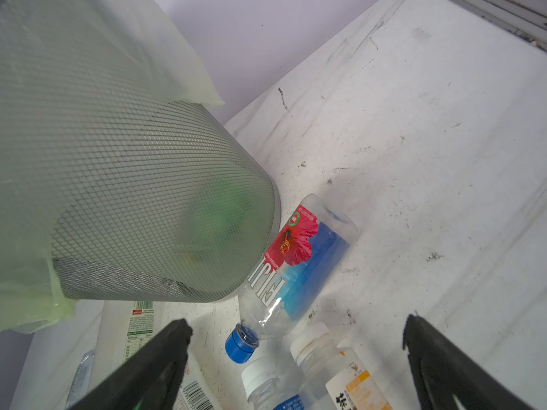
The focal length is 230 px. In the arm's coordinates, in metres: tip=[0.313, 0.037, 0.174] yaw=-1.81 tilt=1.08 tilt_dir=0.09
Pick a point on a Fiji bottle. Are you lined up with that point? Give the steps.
Fiji bottle: at (290, 270)
Spot straight below the gripper: (385, 338)
Gap right in the picture ≈ -0.064 m
Gap up in the picture ≈ 0.052 m
Picture right, in the arm's axes = (cos(yaw), sin(yaw)) = (cos(-1.81), sin(-1.81)) = (-0.237, -0.972)
Picture up, in the arm's axes = (-sin(yaw), cos(yaw)) = (0.972, -0.237)
Move = gap right × picture right + gap up × picture up = -0.064 × (-0.237, -0.972) + 0.052 × (0.972, -0.237) = (0.066, 0.050) m
Goal = tip + move = (0.313, 0.037) + (0.066, 0.050) = (0.379, 0.087) m
Length of the move = √(0.066² + 0.050²) = 0.083 m
Lined up (within 0.02 m)? 0.083 ≥ 0.02, so no
